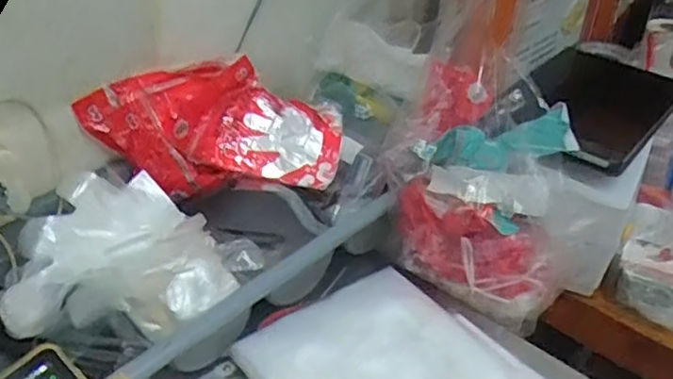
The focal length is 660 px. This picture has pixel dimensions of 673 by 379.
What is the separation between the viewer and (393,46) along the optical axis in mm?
825

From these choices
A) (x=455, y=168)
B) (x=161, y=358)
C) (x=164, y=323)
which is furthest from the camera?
(x=455, y=168)

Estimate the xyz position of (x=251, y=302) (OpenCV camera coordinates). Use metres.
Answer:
(-0.084, 0.111, 0.649)

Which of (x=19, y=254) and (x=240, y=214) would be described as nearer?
(x=19, y=254)

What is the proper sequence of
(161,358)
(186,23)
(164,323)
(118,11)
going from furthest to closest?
(186,23), (118,11), (164,323), (161,358)

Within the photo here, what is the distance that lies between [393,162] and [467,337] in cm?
19.9

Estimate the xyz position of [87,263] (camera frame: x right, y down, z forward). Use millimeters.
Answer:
(-248, 74, 657)

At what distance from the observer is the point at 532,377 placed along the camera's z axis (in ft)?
2.123

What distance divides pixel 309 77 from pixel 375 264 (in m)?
0.290

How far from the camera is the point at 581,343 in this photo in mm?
818

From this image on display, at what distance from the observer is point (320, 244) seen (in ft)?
2.367

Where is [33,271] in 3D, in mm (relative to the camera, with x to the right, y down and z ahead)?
(-301, 81, 657)

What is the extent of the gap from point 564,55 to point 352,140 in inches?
14.82

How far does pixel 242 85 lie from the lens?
841 mm

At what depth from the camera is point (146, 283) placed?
1.808 ft

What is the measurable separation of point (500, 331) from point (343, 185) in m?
0.261

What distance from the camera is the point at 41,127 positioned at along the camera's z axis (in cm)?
74.0

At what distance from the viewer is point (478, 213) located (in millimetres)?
684

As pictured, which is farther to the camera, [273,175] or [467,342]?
[273,175]

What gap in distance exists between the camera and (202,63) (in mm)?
878

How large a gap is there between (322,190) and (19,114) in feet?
1.164

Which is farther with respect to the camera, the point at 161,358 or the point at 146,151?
the point at 146,151

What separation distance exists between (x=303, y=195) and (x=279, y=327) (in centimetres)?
18.8
